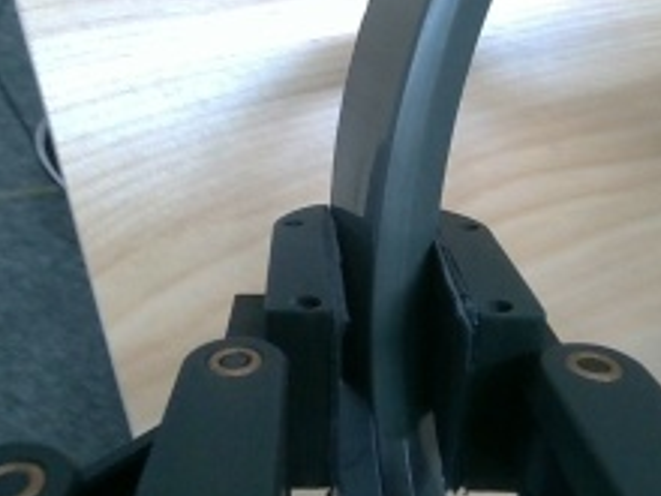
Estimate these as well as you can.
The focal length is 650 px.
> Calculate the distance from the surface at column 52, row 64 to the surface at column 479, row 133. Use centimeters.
16 centimeters
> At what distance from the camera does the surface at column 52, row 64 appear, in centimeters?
21 centimeters
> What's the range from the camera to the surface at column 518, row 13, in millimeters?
260 millimeters
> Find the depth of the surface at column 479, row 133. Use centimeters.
26 centimeters
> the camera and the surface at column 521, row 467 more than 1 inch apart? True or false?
true
